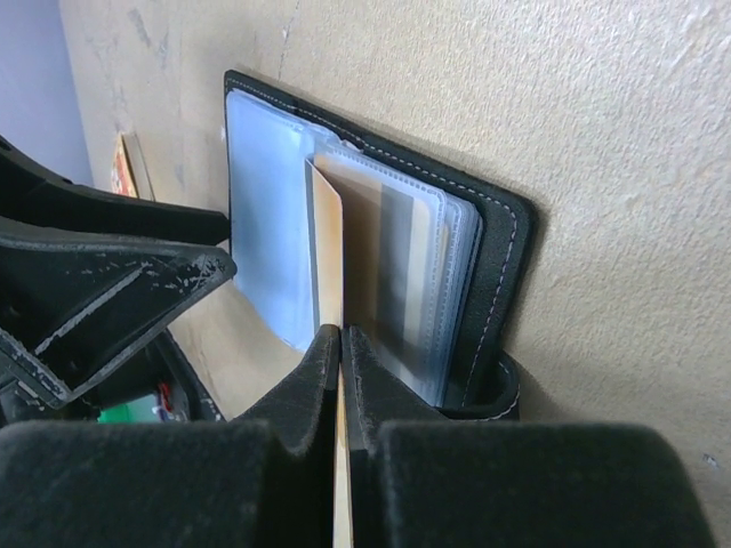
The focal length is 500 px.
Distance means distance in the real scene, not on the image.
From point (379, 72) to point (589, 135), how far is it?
6.6 centimetres

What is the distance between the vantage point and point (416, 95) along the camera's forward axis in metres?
0.13

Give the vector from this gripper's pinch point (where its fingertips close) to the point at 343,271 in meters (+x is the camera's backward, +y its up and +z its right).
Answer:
(-0.007, 0.019, 0.000)

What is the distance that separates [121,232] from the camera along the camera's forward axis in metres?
0.24

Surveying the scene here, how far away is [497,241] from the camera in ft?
0.38

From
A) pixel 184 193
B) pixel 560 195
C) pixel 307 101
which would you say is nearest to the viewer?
pixel 560 195

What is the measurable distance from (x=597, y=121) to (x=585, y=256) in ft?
0.09

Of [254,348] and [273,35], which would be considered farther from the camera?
[254,348]

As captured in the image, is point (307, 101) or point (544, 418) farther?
point (307, 101)

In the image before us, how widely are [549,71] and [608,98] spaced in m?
0.01

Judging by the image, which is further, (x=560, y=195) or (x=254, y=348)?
(x=254, y=348)

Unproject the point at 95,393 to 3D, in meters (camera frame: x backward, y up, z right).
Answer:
(-0.425, -0.105, -0.239)

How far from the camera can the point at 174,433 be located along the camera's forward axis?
34 millimetres

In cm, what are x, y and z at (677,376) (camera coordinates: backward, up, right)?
(-9.6, -1.9, 5.9)

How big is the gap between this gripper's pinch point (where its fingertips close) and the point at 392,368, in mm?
22

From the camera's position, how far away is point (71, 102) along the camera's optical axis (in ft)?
1.88

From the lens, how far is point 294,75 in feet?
0.58

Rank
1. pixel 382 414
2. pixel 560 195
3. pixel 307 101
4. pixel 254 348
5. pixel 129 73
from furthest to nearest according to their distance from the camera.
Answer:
1. pixel 129 73
2. pixel 254 348
3. pixel 307 101
4. pixel 560 195
5. pixel 382 414

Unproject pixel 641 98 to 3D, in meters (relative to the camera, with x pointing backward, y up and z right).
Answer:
(-0.089, 0.031, 0.049)

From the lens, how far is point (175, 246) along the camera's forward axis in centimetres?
18.9

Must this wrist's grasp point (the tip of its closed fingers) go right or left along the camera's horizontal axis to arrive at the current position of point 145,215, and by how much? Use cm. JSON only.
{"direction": "left", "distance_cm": 10.0}

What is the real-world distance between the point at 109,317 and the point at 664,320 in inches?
7.21

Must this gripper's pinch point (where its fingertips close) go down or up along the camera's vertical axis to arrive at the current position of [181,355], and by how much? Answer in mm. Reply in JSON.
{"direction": "down", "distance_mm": 54}

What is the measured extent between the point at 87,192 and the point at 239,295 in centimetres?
9.3

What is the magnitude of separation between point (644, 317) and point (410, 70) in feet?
0.27

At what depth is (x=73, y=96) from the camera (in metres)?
0.57

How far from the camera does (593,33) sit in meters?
0.09
